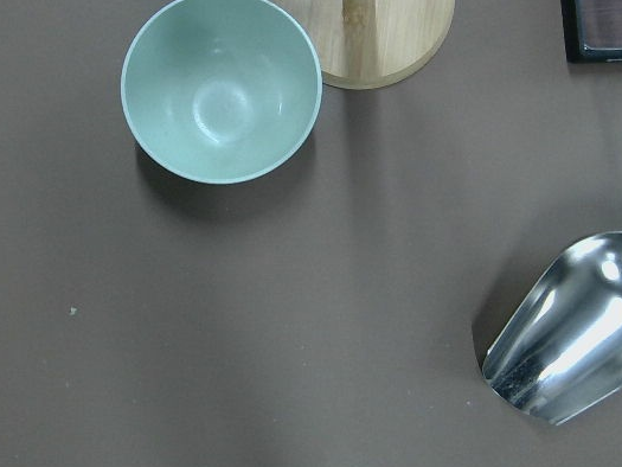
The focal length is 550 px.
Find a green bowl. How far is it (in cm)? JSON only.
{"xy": [222, 72], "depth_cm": 41.4}
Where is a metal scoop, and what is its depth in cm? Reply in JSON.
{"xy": [575, 343], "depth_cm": 38.5}
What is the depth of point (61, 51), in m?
0.429
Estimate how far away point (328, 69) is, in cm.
41.9
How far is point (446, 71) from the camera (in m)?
0.428
